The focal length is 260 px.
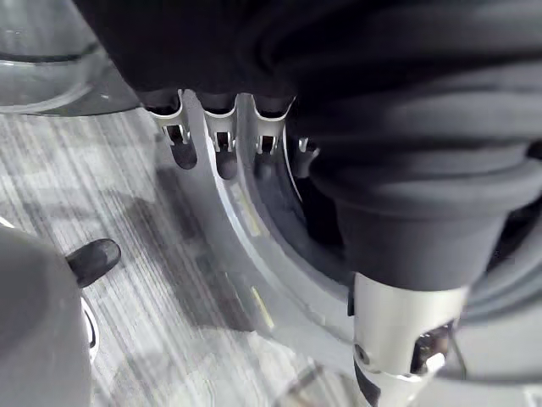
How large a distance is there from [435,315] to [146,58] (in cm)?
11.2

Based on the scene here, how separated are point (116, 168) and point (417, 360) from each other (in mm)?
660

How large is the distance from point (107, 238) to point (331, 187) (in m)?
0.621

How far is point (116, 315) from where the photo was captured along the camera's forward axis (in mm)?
539

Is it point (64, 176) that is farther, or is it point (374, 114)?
point (64, 176)

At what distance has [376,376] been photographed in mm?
93

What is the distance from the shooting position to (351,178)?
0.189 feet

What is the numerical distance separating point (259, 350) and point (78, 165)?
608 mm

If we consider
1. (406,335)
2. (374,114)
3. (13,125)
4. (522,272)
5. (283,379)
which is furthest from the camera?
(283,379)

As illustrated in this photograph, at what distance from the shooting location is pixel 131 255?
56.8 cm

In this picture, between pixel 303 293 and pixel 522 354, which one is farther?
pixel 303 293

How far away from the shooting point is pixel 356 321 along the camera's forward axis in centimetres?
8.9

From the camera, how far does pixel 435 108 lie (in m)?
0.046

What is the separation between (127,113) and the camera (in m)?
0.609

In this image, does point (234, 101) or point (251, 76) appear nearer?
point (251, 76)

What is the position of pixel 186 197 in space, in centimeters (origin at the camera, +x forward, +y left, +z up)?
(63.8, 22.6, 3.5)

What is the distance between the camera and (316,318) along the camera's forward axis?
343mm

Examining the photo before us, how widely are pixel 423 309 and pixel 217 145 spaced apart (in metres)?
0.131

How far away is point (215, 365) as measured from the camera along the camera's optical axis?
0.614 meters

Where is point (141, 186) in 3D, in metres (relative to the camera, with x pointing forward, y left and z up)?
(0.599, 0.316, 0.058)

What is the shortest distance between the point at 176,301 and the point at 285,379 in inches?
14.47

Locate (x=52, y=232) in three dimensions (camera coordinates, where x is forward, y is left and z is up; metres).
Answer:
(0.512, 0.447, -0.043)

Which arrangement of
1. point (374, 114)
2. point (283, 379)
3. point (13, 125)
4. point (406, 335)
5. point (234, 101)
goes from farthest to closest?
point (283, 379)
point (13, 125)
point (234, 101)
point (406, 335)
point (374, 114)
